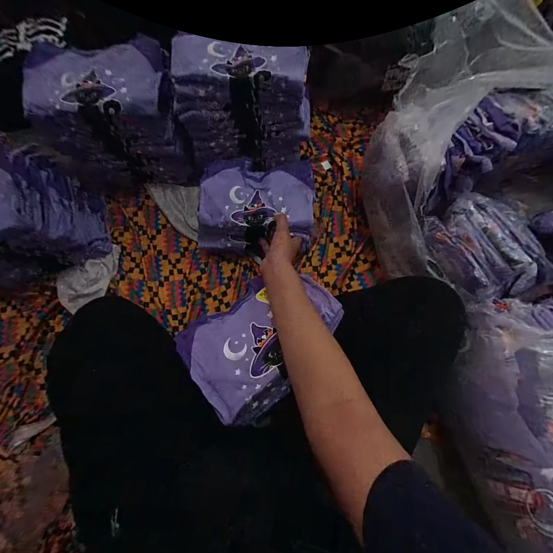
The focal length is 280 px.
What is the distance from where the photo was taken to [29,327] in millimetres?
584

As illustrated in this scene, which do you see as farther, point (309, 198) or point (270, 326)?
point (309, 198)

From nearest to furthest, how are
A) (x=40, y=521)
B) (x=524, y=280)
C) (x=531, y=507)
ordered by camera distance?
(x=531, y=507)
(x=524, y=280)
(x=40, y=521)

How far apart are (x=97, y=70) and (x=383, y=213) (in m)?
0.566

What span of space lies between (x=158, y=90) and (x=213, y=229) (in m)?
0.253

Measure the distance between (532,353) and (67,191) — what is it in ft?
2.674

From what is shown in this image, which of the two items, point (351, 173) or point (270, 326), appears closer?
point (270, 326)

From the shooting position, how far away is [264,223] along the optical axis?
0.522 metres

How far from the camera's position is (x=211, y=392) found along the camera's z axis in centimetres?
39.6

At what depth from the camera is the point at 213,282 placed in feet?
1.981

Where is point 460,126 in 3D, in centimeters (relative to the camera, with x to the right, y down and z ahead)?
(30.7, -25.0, 46.7)

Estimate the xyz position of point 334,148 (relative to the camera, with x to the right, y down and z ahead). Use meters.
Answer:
(0.139, -0.305, 0.666)

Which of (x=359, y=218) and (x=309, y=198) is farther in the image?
(x=359, y=218)

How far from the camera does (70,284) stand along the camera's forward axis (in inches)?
22.56

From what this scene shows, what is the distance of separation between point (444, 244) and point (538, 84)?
35.2 centimetres

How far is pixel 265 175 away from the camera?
21.50 inches

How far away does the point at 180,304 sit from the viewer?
23.24 inches

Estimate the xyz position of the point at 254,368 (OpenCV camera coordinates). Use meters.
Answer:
(-0.031, 0.131, 0.399)

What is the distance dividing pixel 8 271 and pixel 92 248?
0.157 metres

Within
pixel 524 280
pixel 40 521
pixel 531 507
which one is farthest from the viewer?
pixel 40 521

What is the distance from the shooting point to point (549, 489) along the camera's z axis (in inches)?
13.35

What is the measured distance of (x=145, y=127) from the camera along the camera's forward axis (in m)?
0.531

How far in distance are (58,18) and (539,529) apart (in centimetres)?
132.3
